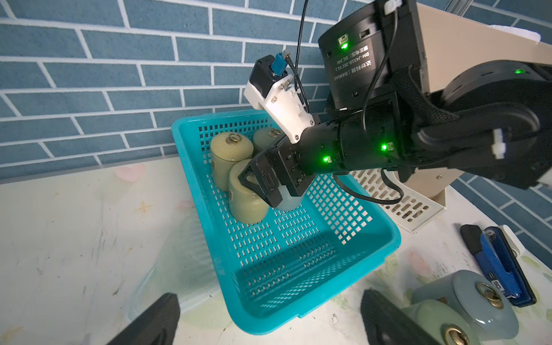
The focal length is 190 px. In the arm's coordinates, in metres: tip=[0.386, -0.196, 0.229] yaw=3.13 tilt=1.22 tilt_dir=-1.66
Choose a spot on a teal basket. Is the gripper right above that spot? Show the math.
Teal basket: pixel (286, 261)
Going straight down, the gripper lands at: (246, 331)
Gap right in the image ~ 0.073 m
Gap up in the image ~ 0.106 m
Image right, in the arm's axes = (cos(yaw), sin(yaw)) = (cos(3.13), sin(3.13)) = (-1.000, 0.012)
Image up, in the arm's axes = (-sin(yaw), cos(yaw)) = (-0.012, -1.000)
Move = gap right * image right + gap up * image up = 0.073 * (-1.000, 0.012) + 0.106 * (-0.012, -1.000) = (-0.074, -0.105) m
Goal = tip + move = (0.386, -0.196) + (-0.074, -0.105) = (0.312, -0.301) m
Length of the move = sqrt((-0.074)**2 + (-0.105)**2) = 0.128 m
Lined up (within 0.02 m)? 0.128 >= 0.02, so no
